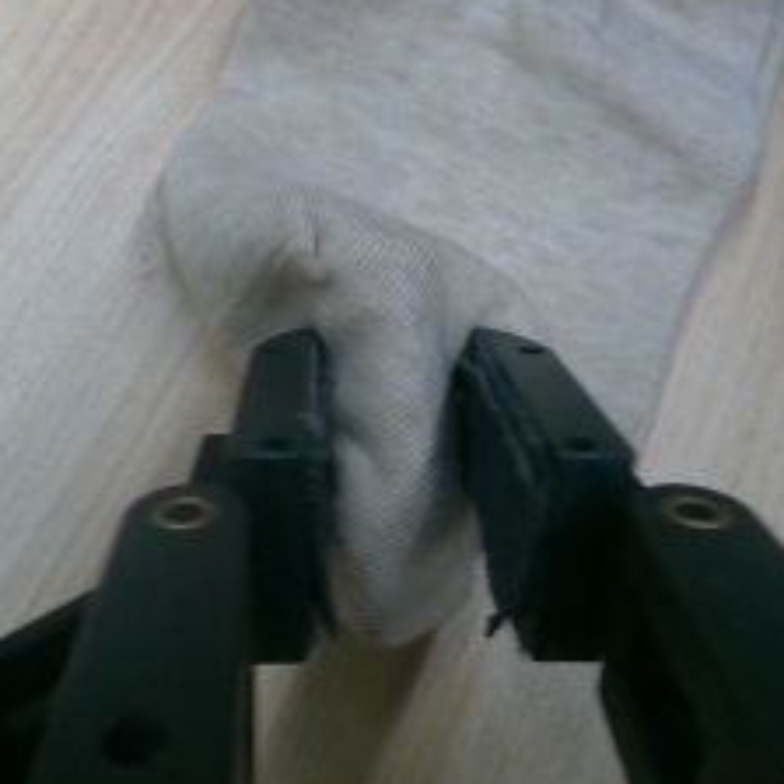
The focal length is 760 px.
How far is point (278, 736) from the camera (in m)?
0.100
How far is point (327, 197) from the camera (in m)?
0.107
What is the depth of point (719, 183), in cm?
13.2
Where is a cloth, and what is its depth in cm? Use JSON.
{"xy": [467, 159], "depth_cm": 12.9}
